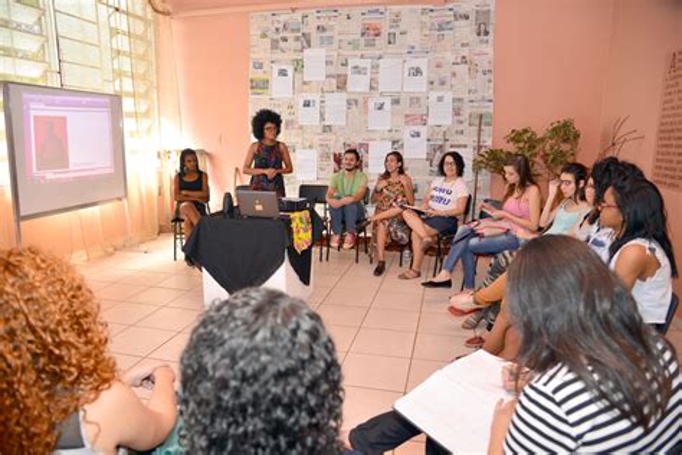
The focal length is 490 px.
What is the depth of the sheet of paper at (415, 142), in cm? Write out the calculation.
Opposite edges: (415, 126), (415, 159)
Actual size ≈ 37.9 cm
Apparent size = 159 − 126 = 33 px
Distance = focal length × actual size ÷ apparent size = 490 × 37.9 ÷ 33 = 562.8 cm
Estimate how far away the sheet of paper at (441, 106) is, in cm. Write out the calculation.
Opposite edges: (439, 91), (439, 125)
Actual size ≈ 38.7 cm
Apparent size = 125 − 91 = 34 px
Distance = focal length × actual size ÷ apparent size = 490 × 38.7 ÷ 34 = 557.7 cm
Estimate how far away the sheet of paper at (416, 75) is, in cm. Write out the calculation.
Opposite edges: (415, 58), (415, 92)
Actual size ≈ 39.3 cm
Apparent size = 92 − 58 = 34 px
Distance = focal length × actual size ÷ apparent size = 490 × 39.3 ÷ 34 = 566.4 cm
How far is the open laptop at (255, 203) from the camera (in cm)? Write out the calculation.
Opposite edges: (237, 202), (278, 205)
Actual size ≈ 31.2 cm
Apparent size = √((278 − 237)² + (205 − 202)²) = 41 px
Distance = focal length × actual size ÷ apparent size = 490 × 31.2 ÷ 41 = 372.9 cm
